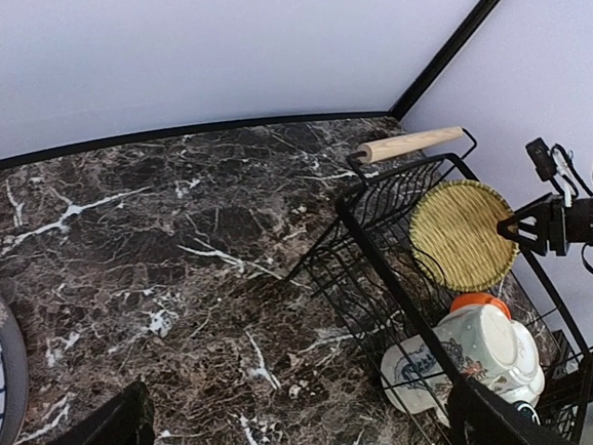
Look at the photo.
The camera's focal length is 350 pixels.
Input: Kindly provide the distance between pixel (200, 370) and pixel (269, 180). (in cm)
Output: 28.7
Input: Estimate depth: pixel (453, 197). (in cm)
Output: 50.0
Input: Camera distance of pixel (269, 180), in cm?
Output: 51.1
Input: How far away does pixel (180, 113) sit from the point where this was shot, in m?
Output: 0.486
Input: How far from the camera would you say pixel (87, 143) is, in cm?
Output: 41.6
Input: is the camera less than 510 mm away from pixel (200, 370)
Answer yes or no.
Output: Yes.
